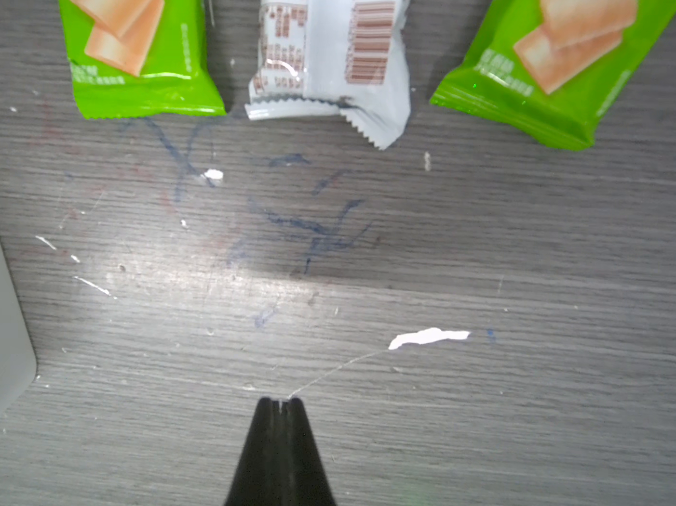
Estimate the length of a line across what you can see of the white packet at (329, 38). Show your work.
Real span ≈ 4.3 cm
Edges: (260, 34), (402, 43)
Apparent span = √((402 − 260)² + (43 − 34)²) = 142 px
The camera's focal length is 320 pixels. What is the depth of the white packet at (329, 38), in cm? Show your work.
Distance = focal length × real span / apparent span = 320 × 4.3 / 142 = 9.7 cm
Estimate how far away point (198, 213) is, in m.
0.131
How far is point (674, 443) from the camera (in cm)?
14.9
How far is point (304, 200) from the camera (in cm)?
12.7
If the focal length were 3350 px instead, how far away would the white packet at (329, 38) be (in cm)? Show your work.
Distance = focal length × real span / apparent span = 3350 × 4.3 / 142 = 101.4 cm
